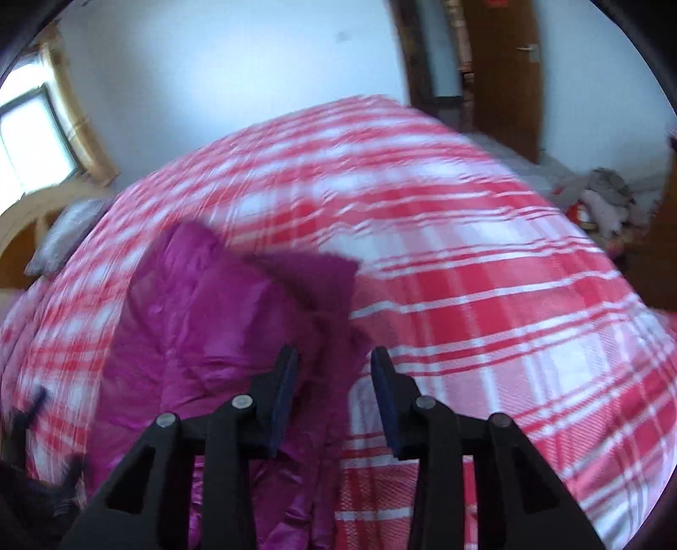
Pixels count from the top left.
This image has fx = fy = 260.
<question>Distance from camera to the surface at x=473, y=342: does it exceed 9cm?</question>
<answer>yes</answer>
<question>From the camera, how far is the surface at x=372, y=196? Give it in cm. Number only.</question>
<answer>34.3</answer>
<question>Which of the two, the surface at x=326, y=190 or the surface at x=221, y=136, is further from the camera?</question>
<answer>surface at x=221, y=136</answer>
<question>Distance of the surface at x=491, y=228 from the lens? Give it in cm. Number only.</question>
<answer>25.1</answer>
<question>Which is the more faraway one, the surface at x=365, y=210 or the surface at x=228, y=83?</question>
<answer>surface at x=228, y=83</answer>
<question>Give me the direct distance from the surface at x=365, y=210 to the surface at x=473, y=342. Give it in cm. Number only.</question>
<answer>21.5</answer>
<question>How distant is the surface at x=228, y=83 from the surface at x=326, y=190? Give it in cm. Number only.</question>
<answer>197.4</answer>
